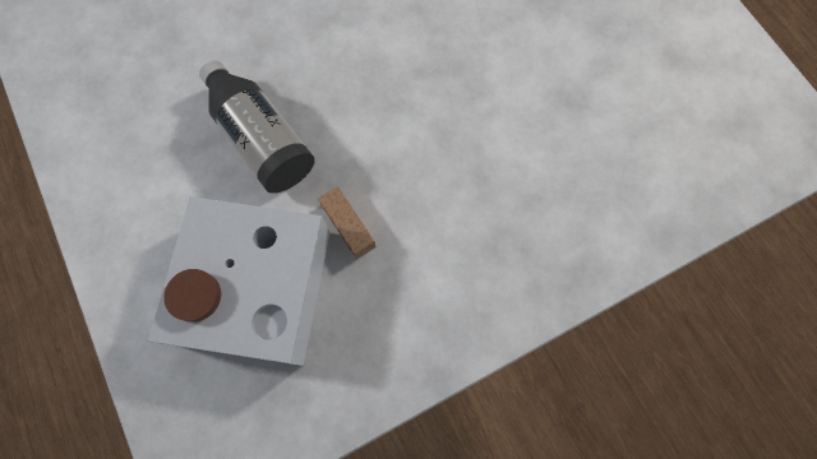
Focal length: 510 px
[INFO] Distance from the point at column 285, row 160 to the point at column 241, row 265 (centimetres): 11.6cm
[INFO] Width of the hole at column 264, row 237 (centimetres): 2.3cm
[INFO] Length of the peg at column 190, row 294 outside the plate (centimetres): 1.2cm
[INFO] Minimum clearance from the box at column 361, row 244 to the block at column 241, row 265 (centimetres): 0.8cm
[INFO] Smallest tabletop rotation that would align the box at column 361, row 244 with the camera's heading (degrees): 36°
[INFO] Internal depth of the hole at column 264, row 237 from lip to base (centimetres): 4.2cm
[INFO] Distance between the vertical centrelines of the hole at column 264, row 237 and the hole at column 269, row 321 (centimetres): 8.3cm
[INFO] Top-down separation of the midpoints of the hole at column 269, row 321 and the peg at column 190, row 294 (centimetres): 7.5cm
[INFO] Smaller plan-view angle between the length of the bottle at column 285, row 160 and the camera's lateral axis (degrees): 52°
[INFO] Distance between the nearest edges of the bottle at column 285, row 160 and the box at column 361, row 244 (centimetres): 3.8cm
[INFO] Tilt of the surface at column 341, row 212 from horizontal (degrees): 0°
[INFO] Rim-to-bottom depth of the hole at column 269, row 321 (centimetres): 1.0cm
